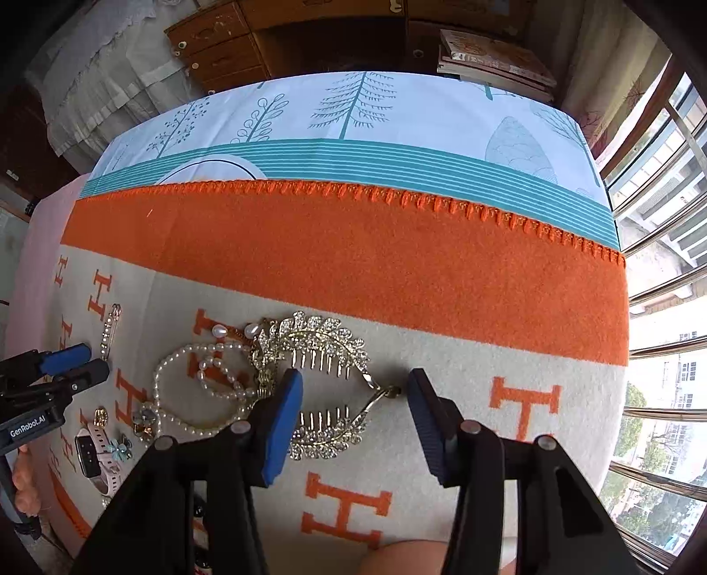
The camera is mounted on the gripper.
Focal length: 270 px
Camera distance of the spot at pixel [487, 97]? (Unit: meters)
0.163 m

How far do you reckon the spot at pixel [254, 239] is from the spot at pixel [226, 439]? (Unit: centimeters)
12.0 cm

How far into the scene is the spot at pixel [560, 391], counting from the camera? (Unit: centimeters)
11.2 cm

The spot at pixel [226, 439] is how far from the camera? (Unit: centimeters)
6.8 cm

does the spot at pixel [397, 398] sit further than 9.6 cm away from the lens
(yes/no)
Yes

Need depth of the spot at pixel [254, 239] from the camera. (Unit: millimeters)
154 mm

